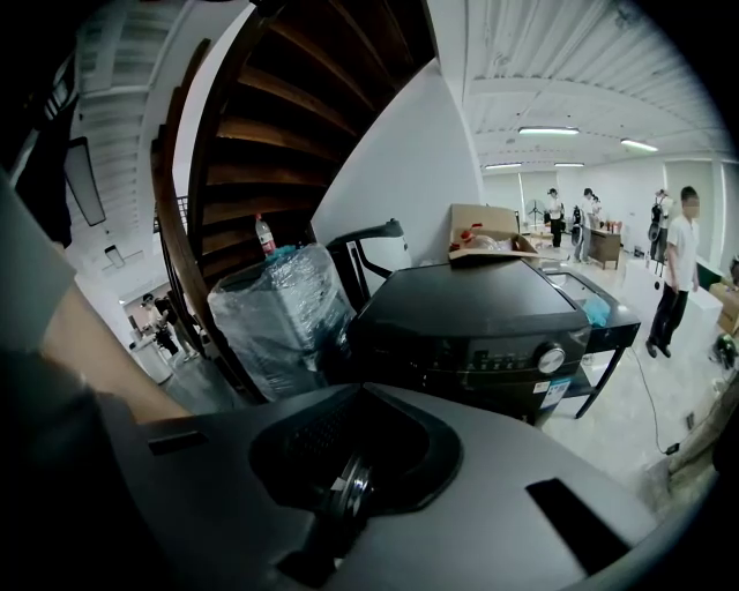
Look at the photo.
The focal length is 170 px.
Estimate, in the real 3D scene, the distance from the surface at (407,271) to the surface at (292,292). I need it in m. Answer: 0.517m
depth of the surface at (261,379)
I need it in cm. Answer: 80.5cm
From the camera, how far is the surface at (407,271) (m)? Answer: 0.811m
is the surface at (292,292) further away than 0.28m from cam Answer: yes
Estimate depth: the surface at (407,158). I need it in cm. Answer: 122.9cm
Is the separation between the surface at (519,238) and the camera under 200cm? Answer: yes
